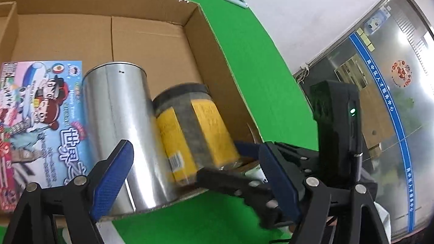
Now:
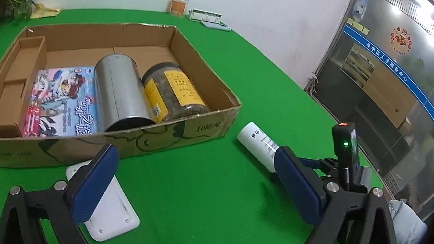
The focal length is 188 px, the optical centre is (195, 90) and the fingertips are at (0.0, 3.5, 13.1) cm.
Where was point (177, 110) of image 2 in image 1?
[211, 168]
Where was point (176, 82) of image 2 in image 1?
[208, 122]
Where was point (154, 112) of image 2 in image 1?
[170, 164]
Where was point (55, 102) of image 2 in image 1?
[29, 135]
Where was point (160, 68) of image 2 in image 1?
[184, 93]
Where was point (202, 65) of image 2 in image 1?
[228, 77]
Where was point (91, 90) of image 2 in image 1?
[78, 112]
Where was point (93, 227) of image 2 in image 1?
out of view
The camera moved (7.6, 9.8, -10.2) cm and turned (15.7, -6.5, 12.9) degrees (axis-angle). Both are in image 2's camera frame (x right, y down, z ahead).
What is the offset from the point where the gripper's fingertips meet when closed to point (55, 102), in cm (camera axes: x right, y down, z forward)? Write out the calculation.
Same point in image 1: (29, 135)
Lens distortion: too large to triangulate
Depth by eye ≈ 22.7 cm
Right of the camera ≈ -21.2 cm
Down from the camera ≈ 1.9 cm
Offset = (right, down, depth) − fingertips = (-21.2, 1.9, 22.7) − (0.0, 3.5, 13.1) = (-21.2, -1.6, 9.6) cm
Between the fingers? no
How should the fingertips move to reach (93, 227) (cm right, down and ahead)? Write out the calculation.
Same point in image 1: out of view, so can't triangulate
Depth by eye ≈ 13.7 cm
Right of the camera ≈ -10.9 cm
Down from the camera ≈ 14.5 cm
Offset = (right, down, depth) − fingertips = (-10.9, 14.5, 13.7) − (0.0, 3.5, 13.1) = (-10.9, 11.0, 0.6) cm
Between the fingers? no
